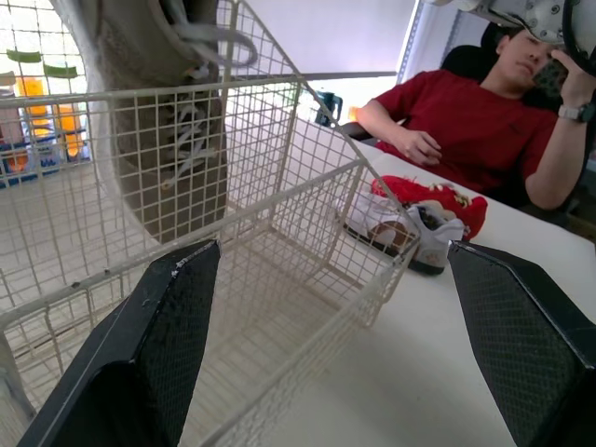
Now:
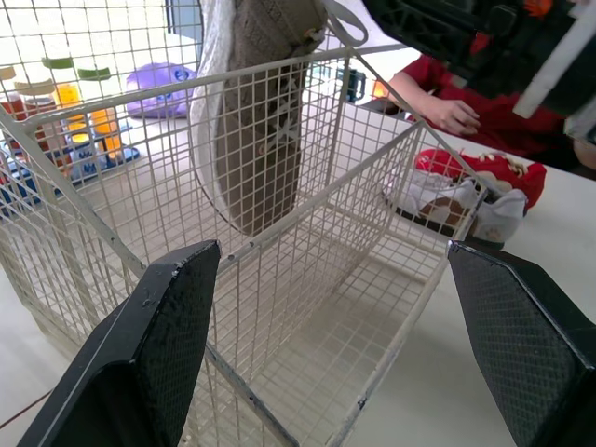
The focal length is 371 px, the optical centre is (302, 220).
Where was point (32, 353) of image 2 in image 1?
out of view
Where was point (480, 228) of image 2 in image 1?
[421, 252]
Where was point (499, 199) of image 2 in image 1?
[440, 227]
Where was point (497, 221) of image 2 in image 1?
[438, 246]
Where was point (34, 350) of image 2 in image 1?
out of view
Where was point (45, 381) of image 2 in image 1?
out of view
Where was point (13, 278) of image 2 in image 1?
out of view
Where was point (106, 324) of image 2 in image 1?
on the gripper
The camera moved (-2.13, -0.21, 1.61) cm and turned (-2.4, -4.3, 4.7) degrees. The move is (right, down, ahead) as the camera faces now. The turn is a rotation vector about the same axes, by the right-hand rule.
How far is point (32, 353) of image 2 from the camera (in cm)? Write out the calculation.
Same point in image 1: out of view, so can't triangulate
Estimated depth ≈ 25.8 cm
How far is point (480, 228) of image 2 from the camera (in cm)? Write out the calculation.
Same point in image 1: (421, 252)
Lens distortion: small
Corrected for the turn = (421, 252) rotated by (2.4, 4.3, -4.7) degrees = (454, 226)
Parallax in x = 454 - 480 = -26 px
Pixels from centre = 454 - 302 = 152 px
Depth = (focal length * move right - pixels from centre * move ahead) / parallax = (371 * (-2.13) - 152 * 1.61) / (-26) = (-790.23 - 244.72) / (-26) = -1034.95 / (-26) = 39.8 cm
